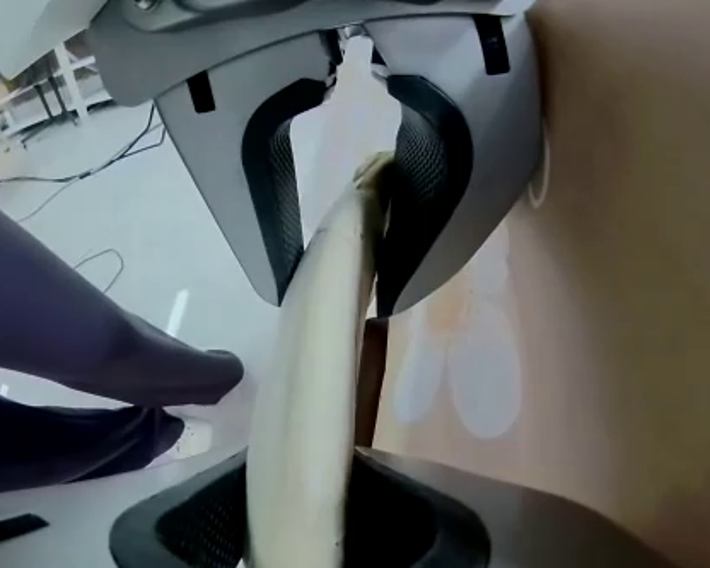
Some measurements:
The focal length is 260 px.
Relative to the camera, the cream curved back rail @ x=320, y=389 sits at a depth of 7.0 centimeters.
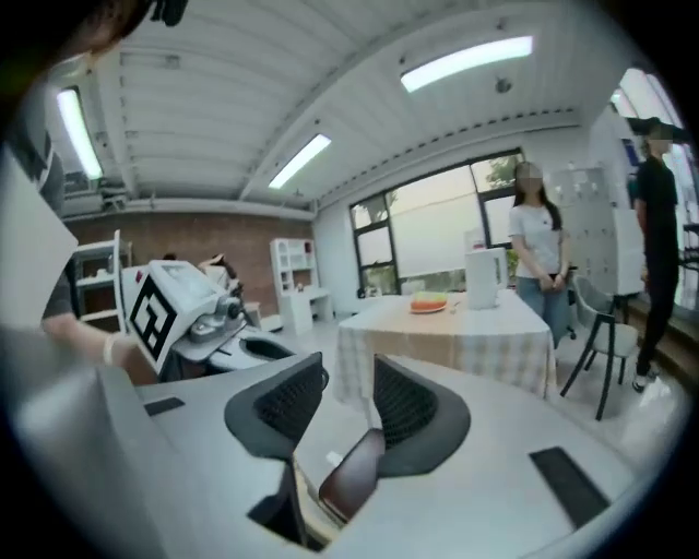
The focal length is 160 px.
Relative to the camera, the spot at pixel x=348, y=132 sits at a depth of 184.1 centimeters.
